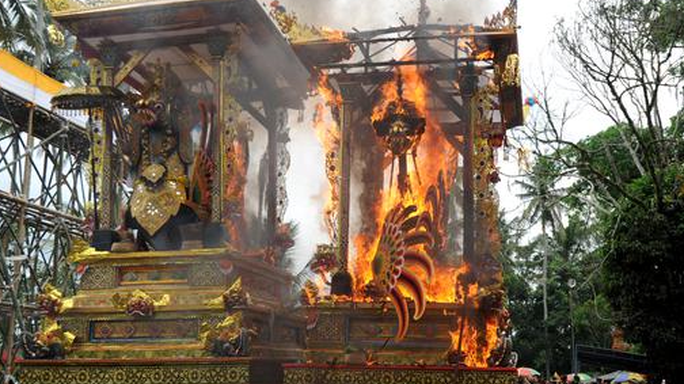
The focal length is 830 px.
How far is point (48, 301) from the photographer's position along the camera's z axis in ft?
31.4

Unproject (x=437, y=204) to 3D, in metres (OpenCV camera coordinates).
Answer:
(1.35, 0.17, 11.76)

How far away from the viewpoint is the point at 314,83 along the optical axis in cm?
1221

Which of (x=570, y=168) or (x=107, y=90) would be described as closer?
(x=107, y=90)

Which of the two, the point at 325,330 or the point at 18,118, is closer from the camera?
the point at 325,330

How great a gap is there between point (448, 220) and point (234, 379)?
4605 mm

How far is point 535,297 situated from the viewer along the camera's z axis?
50.6 meters

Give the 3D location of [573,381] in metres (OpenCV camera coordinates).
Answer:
(7.48, 6.14, 27.06)

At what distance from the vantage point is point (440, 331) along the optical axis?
10.3m

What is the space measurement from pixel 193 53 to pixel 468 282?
4541mm

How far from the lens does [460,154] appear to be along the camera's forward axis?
12.7 m

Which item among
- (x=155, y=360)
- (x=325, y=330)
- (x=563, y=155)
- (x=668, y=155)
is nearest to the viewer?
(x=155, y=360)

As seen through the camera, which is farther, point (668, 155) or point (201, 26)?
point (668, 155)

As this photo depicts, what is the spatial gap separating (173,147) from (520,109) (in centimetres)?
503

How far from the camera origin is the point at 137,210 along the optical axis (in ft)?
33.7

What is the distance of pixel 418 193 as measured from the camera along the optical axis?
1175 cm

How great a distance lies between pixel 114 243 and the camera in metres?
10.2

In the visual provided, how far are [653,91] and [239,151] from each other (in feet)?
56.7

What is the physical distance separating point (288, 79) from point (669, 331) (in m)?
17.0

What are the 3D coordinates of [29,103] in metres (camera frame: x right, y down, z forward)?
(-8.53, -2.40, 22.47)

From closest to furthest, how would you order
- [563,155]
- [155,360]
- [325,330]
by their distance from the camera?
[155,360], [325,330], [563,155]

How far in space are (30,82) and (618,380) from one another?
78.6 ft

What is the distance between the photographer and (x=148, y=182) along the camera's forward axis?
10383mm
